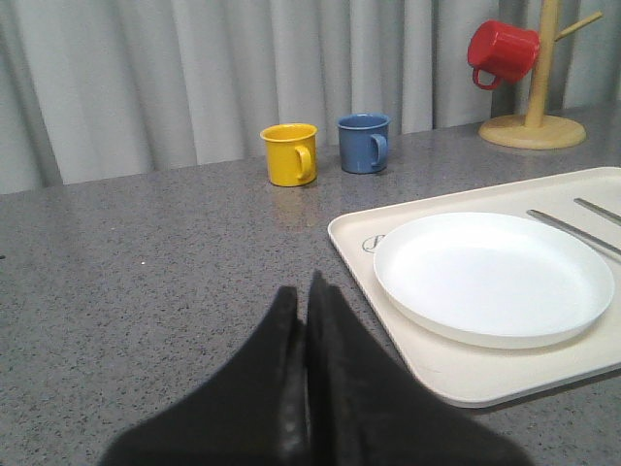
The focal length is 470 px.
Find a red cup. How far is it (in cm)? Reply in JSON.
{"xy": [503, 49], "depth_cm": 65.0}
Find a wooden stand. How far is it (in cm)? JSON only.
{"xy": [536, 130], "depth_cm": 73.2}
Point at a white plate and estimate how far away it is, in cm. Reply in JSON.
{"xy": [492, 281], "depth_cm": 40.5}
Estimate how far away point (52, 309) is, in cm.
42.6
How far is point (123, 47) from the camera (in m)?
0.665
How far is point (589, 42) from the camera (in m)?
0.824
